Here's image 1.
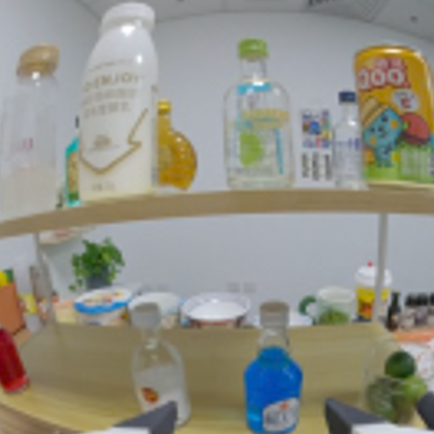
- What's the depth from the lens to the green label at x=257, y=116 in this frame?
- Around 14.5 cm.
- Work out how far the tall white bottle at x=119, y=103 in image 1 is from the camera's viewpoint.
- Around 15.2 cm.
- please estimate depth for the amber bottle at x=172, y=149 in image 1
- Around 27.0 cm.
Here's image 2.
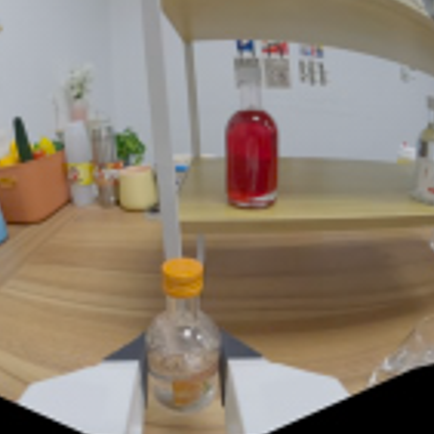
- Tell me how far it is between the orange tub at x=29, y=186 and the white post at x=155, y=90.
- Around 51.0 cm.
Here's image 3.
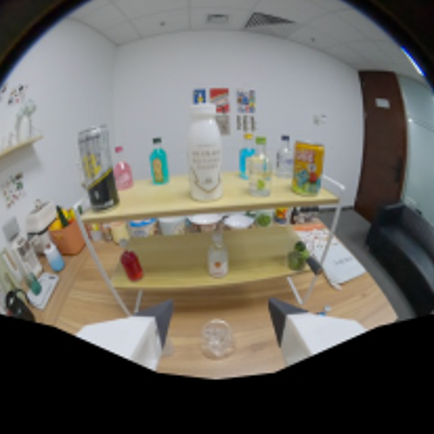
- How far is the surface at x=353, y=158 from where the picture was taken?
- Around 216.3 cm.
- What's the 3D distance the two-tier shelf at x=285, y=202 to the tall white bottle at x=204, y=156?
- Around 14.6 cm.
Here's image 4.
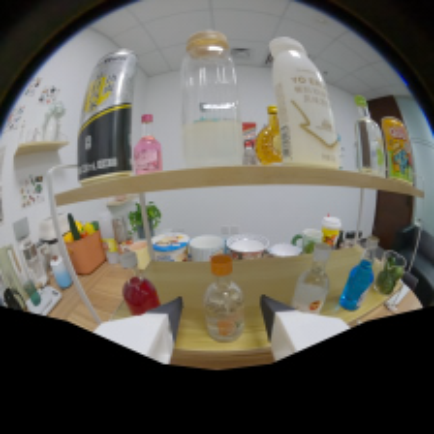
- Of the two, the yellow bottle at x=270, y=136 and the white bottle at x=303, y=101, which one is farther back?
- The yellow bottle.
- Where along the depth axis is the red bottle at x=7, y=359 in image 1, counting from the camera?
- Around 19.8 cm.
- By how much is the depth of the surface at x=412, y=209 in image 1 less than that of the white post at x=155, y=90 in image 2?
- 2.2 cm.
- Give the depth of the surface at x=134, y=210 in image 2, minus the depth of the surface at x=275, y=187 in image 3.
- 26.6 cm.
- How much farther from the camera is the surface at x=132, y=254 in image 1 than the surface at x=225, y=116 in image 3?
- 30.1 cm.
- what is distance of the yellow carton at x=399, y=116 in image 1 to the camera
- Around 12.8 cm.
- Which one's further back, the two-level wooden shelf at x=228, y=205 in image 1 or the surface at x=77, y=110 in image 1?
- The surface at x=77, y=110 in image 1.
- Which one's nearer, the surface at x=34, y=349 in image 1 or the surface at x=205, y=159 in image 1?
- The surface at x=34, y=349 in image 1.
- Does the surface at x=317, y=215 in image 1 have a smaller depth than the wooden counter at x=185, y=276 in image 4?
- No.
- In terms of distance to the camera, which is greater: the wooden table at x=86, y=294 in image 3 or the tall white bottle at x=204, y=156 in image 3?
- The wooden table.
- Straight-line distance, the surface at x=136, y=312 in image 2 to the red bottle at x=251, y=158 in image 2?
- Around 23.5 cm.
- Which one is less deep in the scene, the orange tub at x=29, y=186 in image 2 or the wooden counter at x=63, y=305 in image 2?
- The wooden counter.
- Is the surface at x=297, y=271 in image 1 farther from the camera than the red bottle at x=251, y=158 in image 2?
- Yes.
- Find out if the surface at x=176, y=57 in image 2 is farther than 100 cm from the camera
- Yes.
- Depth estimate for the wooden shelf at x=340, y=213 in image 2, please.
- Around 18.0 cm.
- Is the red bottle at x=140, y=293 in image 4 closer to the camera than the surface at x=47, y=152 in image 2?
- Yes.
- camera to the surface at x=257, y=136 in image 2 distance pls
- Around 17.1 cm.
